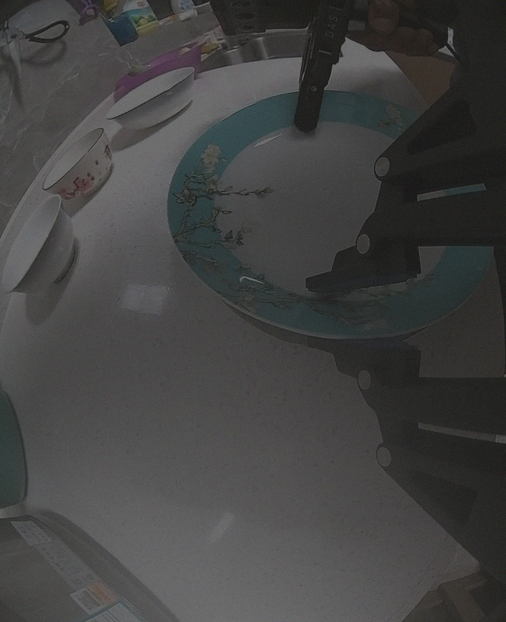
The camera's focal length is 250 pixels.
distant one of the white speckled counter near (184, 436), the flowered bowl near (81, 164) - the flowered bowl
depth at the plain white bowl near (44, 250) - 19 centimetres
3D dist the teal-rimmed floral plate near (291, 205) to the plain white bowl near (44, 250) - 24 centimetres
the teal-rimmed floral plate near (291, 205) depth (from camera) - 18 centimetres
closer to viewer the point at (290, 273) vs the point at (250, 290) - the point at (250, 290)
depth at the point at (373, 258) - 8 centimetres
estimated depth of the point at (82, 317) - 20 centimetres
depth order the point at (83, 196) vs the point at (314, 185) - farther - the point at (83, 196)
